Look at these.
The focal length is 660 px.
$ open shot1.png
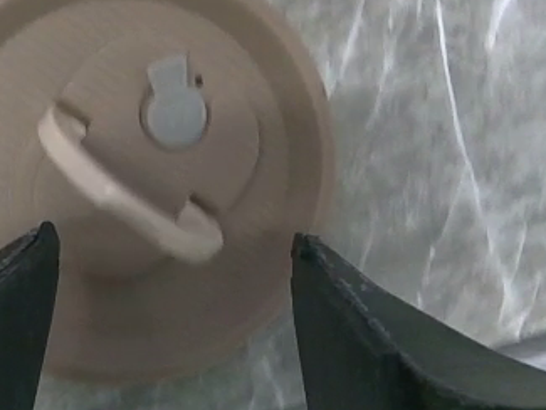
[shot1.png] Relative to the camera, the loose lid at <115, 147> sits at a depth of 6.5 inches.
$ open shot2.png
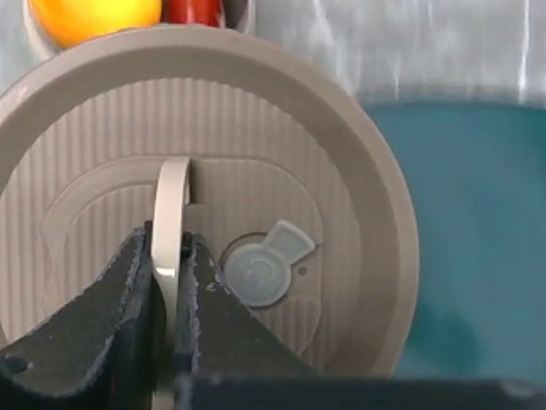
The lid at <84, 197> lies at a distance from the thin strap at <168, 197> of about 1.2 inches.
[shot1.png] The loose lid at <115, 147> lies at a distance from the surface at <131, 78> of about 0.7 inches.
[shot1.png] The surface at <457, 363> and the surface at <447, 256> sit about 6.1 inches from each other.
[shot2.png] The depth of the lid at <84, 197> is 6.0 inches.
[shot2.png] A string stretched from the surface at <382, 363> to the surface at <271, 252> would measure 1.4 inches.
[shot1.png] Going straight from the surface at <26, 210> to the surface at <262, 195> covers 2.6 inches.
